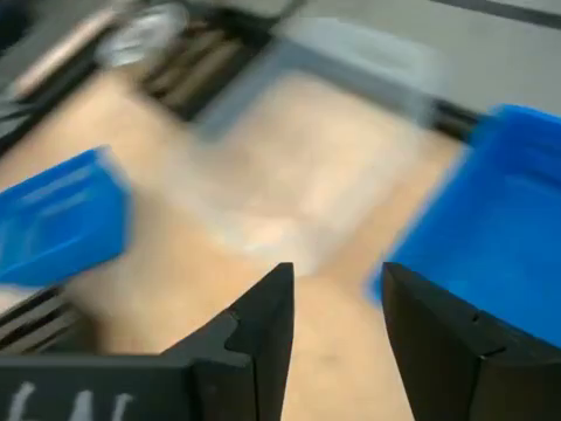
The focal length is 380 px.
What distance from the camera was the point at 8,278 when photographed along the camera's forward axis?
0.37 metres

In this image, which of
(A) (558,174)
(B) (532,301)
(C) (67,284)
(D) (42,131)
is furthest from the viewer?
(D) (42,131)

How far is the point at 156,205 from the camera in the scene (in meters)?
0.40

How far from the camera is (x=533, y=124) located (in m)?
0.23

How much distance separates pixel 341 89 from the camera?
14.71 inches

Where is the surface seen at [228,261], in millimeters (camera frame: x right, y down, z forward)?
(-45, 44, 331)

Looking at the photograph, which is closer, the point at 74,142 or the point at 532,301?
the point at 532,301

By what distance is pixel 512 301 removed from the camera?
0.732 feet

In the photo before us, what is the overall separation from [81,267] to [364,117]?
1.030 ft

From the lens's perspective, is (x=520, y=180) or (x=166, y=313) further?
(x=166, y=313)

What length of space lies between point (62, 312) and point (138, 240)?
3.64 inches

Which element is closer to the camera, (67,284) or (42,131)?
(67,284)

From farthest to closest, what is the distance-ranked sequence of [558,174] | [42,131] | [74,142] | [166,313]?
[42,131] > [74,142] > [166,313] > [558,174]

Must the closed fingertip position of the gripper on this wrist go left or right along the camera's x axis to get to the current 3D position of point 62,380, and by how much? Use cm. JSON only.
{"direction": "left", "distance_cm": 3.7}

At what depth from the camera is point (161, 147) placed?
1.468 feet

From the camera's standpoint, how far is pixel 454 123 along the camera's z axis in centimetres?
28.2

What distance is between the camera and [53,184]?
1.392 feet

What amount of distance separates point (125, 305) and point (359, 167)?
0.807 ft

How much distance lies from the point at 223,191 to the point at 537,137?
0.860 ft

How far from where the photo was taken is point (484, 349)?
0.189 ft

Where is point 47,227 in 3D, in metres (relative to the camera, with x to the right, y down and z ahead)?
(-0.273, 0.020, 0.455)

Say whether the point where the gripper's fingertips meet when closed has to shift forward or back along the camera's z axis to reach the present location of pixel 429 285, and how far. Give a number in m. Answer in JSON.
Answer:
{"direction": "back", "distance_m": 0.024}

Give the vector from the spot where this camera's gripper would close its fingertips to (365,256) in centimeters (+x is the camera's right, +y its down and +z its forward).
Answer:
(4.8, 1.6, 17.4)

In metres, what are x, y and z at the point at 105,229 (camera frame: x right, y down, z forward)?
(-0.163, 0.018, 0.361)

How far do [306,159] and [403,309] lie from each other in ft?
0.90

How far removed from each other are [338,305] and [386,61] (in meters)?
0.18

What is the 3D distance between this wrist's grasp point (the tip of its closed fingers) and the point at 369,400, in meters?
0.17
